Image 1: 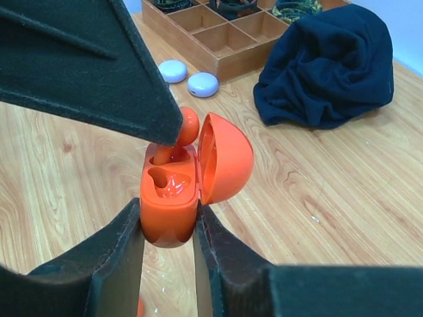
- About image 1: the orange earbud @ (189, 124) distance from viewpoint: 127 mm.
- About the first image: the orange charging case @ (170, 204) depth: 108 mm.
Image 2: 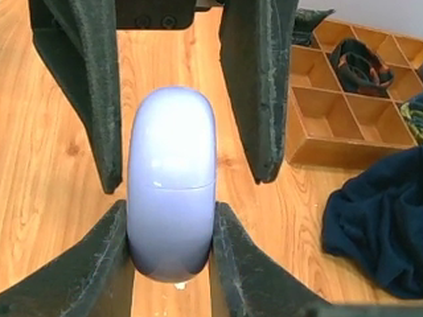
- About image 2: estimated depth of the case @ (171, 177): 110 mm.
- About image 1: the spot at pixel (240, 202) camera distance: 406 mm.
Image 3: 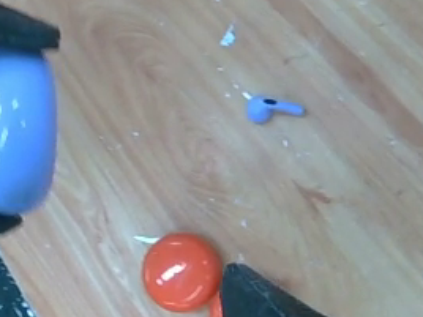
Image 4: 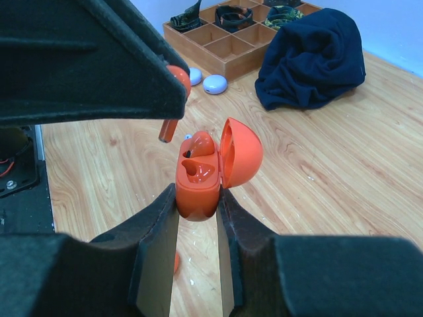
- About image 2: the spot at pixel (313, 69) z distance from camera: 742 mm.
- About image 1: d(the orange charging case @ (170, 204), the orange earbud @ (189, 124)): 34 mm.
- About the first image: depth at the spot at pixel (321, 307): 33 mm.
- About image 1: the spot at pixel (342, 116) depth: 501 mm.
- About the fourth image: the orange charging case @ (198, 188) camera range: 109 mm.
